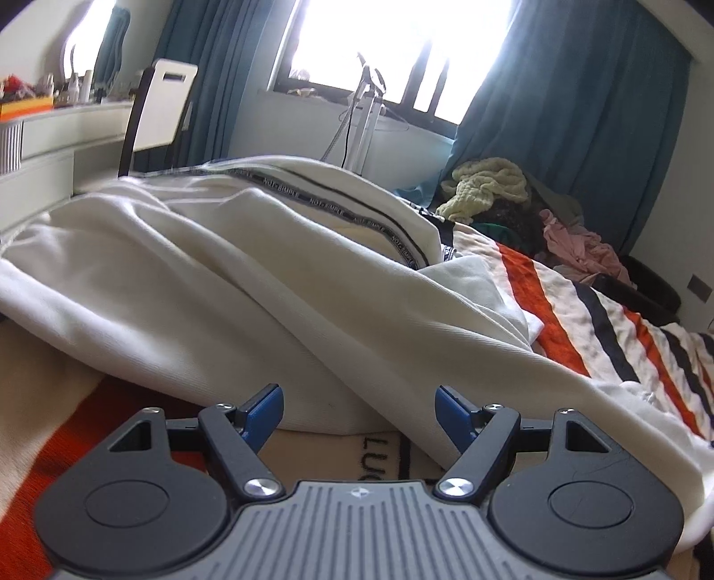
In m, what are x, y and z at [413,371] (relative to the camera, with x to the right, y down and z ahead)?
(0.030, 0.035, 0.186)

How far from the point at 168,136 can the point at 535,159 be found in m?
1.841

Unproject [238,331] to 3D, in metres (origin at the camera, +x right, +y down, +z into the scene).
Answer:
(-0.076, 0.013, 0.199)

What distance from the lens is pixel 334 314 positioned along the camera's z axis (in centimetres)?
19.2

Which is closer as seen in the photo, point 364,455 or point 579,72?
point 364,455

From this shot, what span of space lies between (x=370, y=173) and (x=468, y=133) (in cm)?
57.1

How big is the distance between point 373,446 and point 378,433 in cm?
1.1

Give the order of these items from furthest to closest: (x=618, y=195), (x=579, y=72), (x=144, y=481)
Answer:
1. (x=618, y=195)
2. (x=579, y=72)
3. (x=144, y=481)

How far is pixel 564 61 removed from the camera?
3.838ft

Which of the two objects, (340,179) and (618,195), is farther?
(618,195)

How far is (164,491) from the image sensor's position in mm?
51

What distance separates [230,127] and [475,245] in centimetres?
156.4

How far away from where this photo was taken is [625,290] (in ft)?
3.602

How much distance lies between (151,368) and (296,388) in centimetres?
9.1

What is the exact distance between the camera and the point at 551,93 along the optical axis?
1.295m

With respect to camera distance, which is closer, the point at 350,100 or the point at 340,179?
the point at 340,179

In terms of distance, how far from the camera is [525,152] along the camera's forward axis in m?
1.492

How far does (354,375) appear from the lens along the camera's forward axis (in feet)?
0.605

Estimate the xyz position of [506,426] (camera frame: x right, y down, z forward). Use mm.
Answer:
(42, 34, 85)

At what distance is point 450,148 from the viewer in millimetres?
1588

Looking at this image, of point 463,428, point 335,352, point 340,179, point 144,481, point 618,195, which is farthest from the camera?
point 618,195

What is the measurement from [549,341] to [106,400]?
524 millimetres

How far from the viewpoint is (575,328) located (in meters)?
0.516
